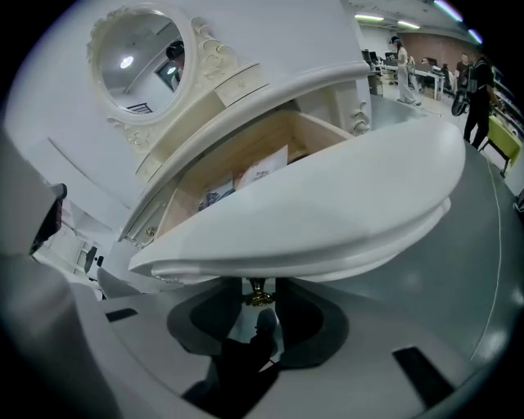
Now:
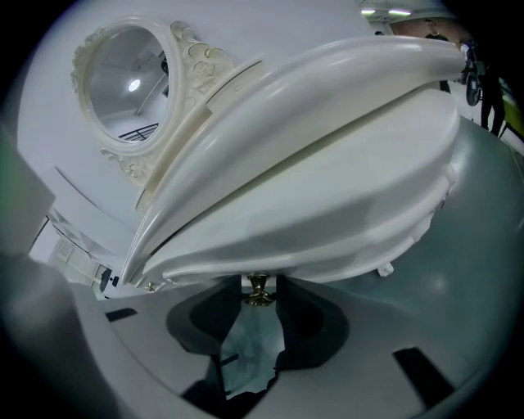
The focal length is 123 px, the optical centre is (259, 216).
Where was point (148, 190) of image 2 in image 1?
[153, 156]
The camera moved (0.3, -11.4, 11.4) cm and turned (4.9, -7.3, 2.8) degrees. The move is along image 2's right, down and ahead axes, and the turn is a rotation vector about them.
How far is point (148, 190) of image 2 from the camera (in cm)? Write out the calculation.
Same point in image 1: (153, 156)
Lens distortion: too large to triangulate
Depth: about 38.9 cm
